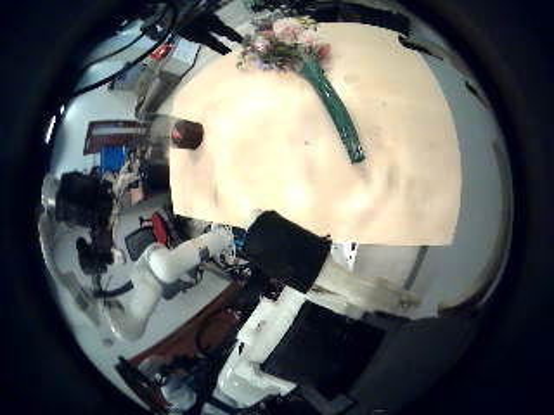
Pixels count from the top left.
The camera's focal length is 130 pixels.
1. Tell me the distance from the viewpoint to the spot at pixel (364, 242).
I'd estimate 28.4 centimeters.
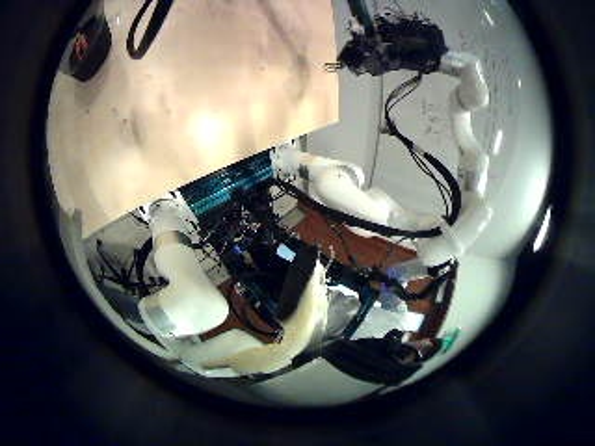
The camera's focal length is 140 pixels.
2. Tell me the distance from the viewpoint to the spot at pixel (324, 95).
I'd estimate 63.0 centimeters.
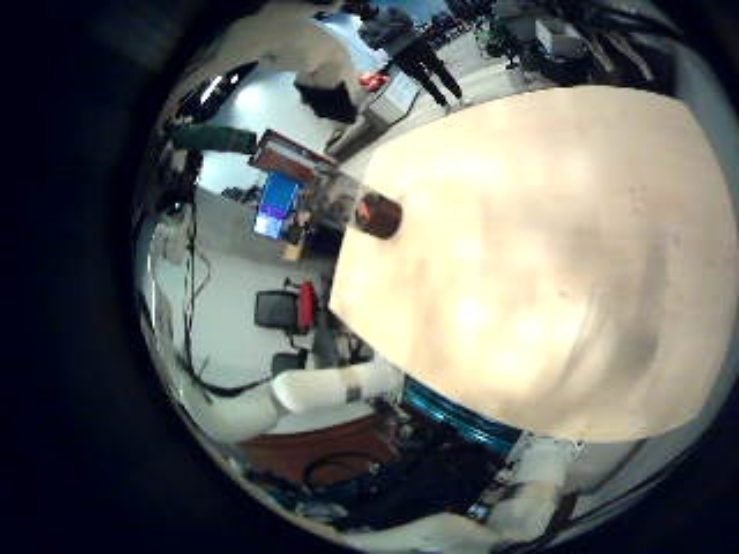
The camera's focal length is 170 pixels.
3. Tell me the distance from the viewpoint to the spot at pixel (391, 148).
I'd estimate 64.8 centimeters.
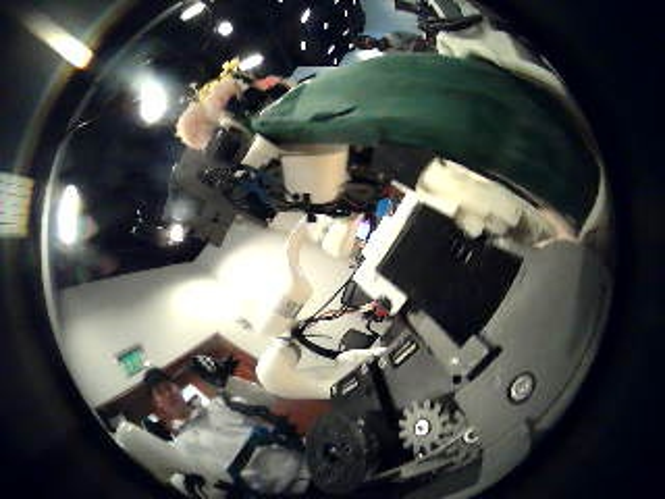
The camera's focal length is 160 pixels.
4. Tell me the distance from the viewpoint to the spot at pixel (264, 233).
I'd estimate 279.5 centimeters.
